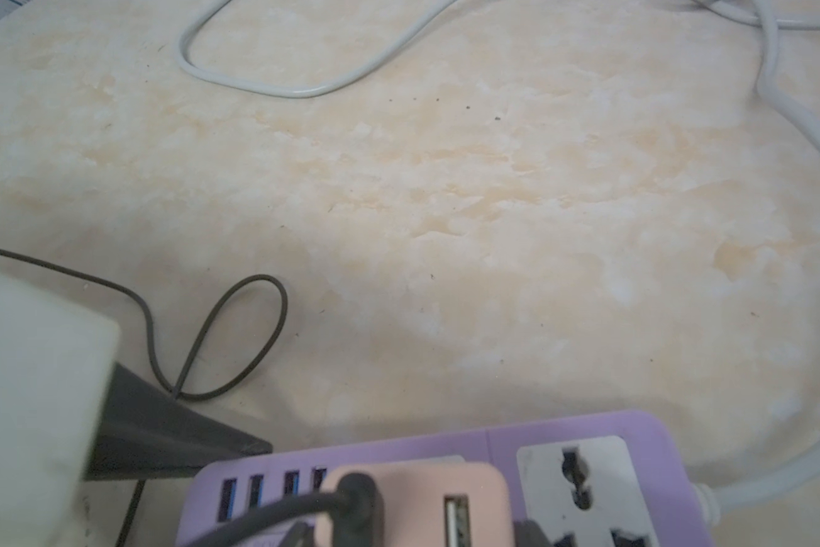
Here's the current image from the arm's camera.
[request] From the viewpoint of someone looking back toward the camera, is the power strip at <593, 473> on their right or left?
[reply] Left.
[request] Suppose a grasp at the current spot misses the power strip at <593, 473>. Seen from the camera, which side of the empty grasp is the power strip at <593, 473> on, left or right?
[reply] Right.
